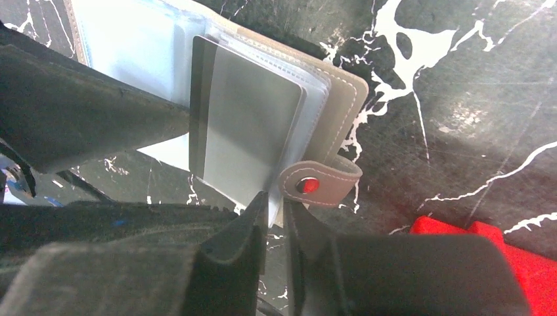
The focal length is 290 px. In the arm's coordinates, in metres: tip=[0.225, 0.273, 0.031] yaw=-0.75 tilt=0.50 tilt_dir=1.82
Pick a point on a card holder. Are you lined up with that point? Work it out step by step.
Card holder: pixel (136, 46)
Going straight down, the gripper lands at: (275, 197)
Gap right in the image ~ -0.075 m
Gap up in the image ~ 0.068 m
Image right, in the arm's axes = (cos(yaw), sin(yaw)) = (cos(-0.75), sin(-0.75)) = (0.732, -0.682)
Image up, in the arm's axes = (-sin(yaw), cos(yaw)) = (0.682, 0.732)
Move = gap right * image right + gap up * image up = -0.075 * (0.732, -0.682) + 0.068 * (0.682, 0.732) = (-0.009, 0.101) m
New position = tip + move = (0.225, 0.273) + (-0.009, 0.101) = (0.216, 0.374) m
Distance to move = sqrt((-0.009)**2 + 0.101**2) = 0.101 m
Lined up (within 0.02 m)? 0.101 >= 0.02, so no
